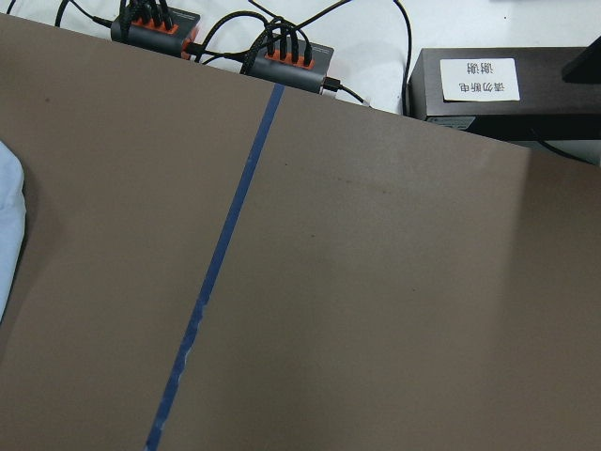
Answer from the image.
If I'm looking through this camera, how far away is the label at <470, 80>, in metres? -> ~0.464 m
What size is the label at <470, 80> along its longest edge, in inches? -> ~3.2 in
